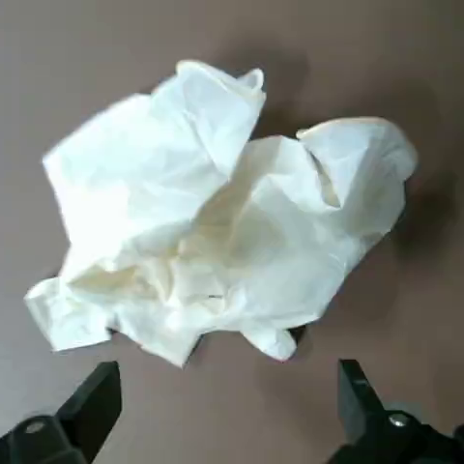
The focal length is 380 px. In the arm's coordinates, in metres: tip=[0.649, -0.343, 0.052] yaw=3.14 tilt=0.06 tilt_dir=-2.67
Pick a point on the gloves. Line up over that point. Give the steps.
Gloves: at (222, 242)
Spot straight below the gripper: (232, 335)
Gap right in the picture ≈ -0.004 m
Gap up in the picture ≈ 0.048 m
Picture right, in the arm's axes = (cos(yaw), sin(yaw)) = (cos(3.14), sin(3.14)) = (-1.000, 0.002)
Picture up, in the arm's axes = (-sin(yaw), cos(yaw)) = (-0.002, -1.000)
Move = gap right × picture right + gap up × picture up = -0.004 × (-1.000, 0.002) + 0.048 × (-0.002, -1.000) = (0.004, -0.048) m
Target = tip + move = (0.649, -0.343) + (0.004, -0.048) = (0.653, -0.391) m
Distance to move = √(0.004² + (-0.048)²) = 0.048 m
Lined up before moving (within 0.02 m)? 0.048 ≥ 0.02, so no
